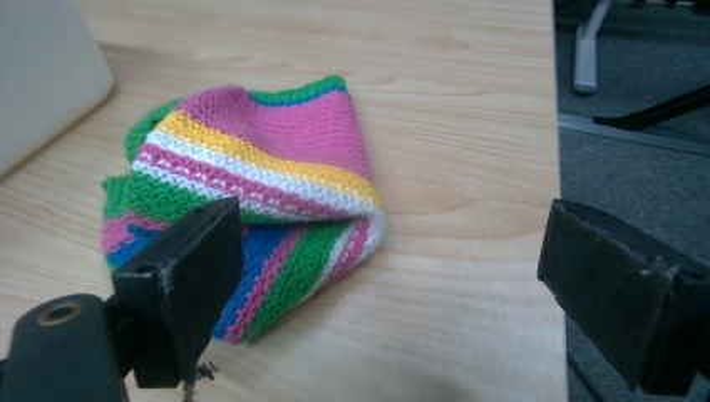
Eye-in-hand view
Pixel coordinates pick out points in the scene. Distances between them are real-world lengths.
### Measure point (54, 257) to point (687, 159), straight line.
144.2 centimeters

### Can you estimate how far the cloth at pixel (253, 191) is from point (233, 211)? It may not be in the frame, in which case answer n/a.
4.6 centimeters

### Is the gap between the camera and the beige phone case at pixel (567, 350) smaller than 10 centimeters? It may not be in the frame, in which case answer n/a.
n/a

